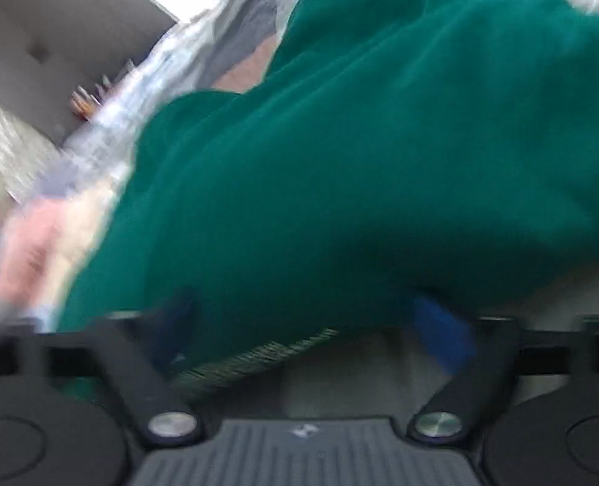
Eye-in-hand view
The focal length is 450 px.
Does point (268, 297) lie farther from the camera than point (516, 262)? Yes.
Please determine whether point (536, 231) is closer to the camera than point (41, 98). Yes.
depth check: point (10, 76) beyond point (466, 196)? Yes.
Kindly provide the distance between point (41, 98) and point (268, 297). Use centimetres. A rough figure will do. Reply in plain English. As the crow flies, point (41, 98) to point (268, 297) is 157 cm.
What's the depth to point (325, 274) in centimetres? A rough figure will do. Reply in plain English. The z-distance from the camera to point (325, 274) is 16 cm.
